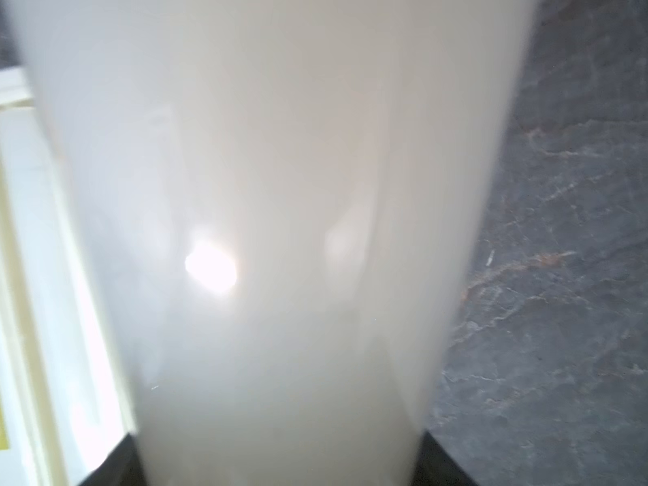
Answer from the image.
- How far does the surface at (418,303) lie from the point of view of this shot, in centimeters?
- It's about 25.6 cm away.
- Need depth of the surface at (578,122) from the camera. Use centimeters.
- Close to 25.9 cm.
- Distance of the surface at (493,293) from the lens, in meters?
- The camera is 0.267 m from the surface at (493,293).
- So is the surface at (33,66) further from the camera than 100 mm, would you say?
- Yes
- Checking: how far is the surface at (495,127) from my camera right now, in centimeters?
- Maybe 25.4 cm.
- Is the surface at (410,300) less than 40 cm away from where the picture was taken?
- Yes
